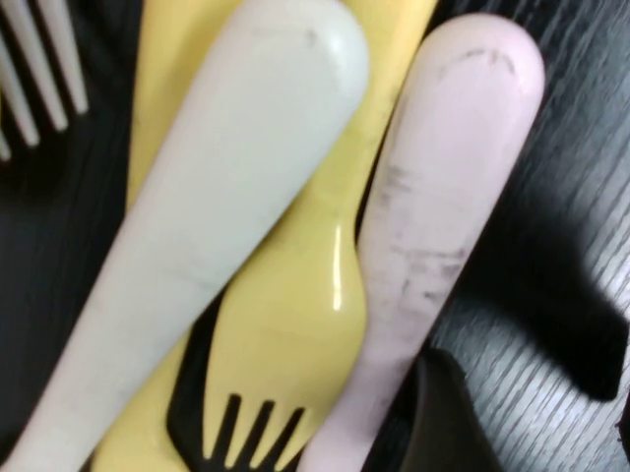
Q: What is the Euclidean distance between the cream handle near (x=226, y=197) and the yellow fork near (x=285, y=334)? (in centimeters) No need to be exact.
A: 3cm
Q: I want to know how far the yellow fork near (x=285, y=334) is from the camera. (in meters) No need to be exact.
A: 0.10m
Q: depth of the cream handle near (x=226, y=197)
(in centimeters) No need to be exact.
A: 8cm
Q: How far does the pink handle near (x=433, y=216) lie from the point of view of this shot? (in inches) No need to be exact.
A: 4in
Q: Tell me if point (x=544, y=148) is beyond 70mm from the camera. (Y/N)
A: Y
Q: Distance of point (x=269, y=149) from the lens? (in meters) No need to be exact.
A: 0.08m
